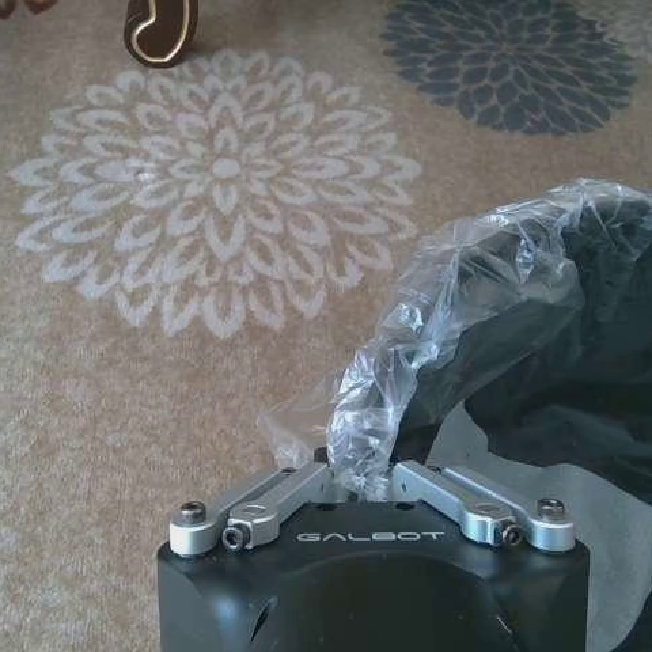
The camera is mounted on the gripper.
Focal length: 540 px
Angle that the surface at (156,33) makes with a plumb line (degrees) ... 2
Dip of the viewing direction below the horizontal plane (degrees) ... 59
